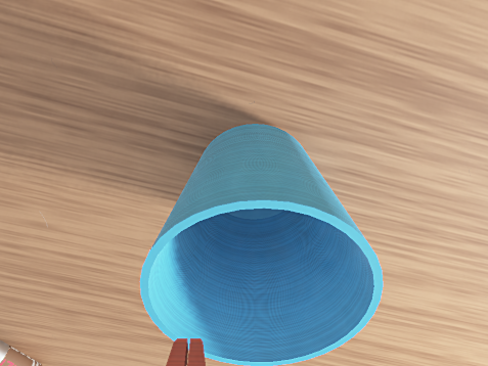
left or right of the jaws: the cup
right

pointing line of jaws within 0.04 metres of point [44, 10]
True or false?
False

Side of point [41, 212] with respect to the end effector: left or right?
left

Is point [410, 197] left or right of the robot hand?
right

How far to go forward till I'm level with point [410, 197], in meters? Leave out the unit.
0.113

